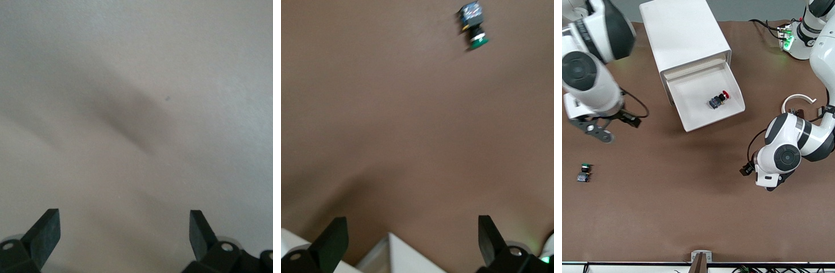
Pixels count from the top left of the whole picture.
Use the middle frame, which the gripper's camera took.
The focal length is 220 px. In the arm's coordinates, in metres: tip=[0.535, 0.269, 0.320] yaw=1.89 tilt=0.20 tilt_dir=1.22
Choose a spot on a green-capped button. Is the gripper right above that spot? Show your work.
Green-capped button: pixel (474, 26)
Going straight down, the gripper lands at: (397, 131)
Gap right in the image ≈ 0.159 m
Gap up in the image ≈ 0.208 m
Image right, in the arm's axes = (cos(yaw), sin(yaw)) = (cos(1.89), sin(1.89)) = (-0.314, 0.949)
Image up, in the arm's axes = (-sin(yaw), cos(yaw)) = (-0.949, -0.314)
Move = gap right × image right + gap up × image up = 0.159 × (-0.314, 0.949) + 0.208 × (-0.949, -0.314) = (-0.247, 0.086) m
New position = tip + move = (0.535, 0.269) + (-0.247, 0.086) = (0.288, 0.355) m
Distance to move = √((-0.247)² + 0.086²) = 0.262 m
Lined up (within 0.02 m)? 0.262 ≥ 0.02, so no
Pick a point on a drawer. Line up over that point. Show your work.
Drawer: pixel (395, 255)
Going straight down, the gripper lands at: (397, 131)
Gap right in the image ≈ -0.018 m
Gap up in the image ≈ -0.242 m
Image right, in the arm's axes = (cos(yaw), sin(yaw)) = (cos(1.89), sin(1.89)) = (-0.314, 0.949)
Image up, in the arm's axes = (-sin(yaw), cos(yaw)) = (-0.949, -0.314)
Move = gap right × image right + gap up × image up = -0.018 × (-0.314, 0.949) + (-0.242) × (-0.949, -0.314) = (0.235, 0.059) m
New position = tip + move = (0.535, 0.269) + (0.235, 0.059) = (0.770, 0.328) m
Distance to move = √(0.235² + 0.059²) = 0.242 m
Lined up to begin with (within 0.02 m)? 0.242 ≥ 0.02, so no
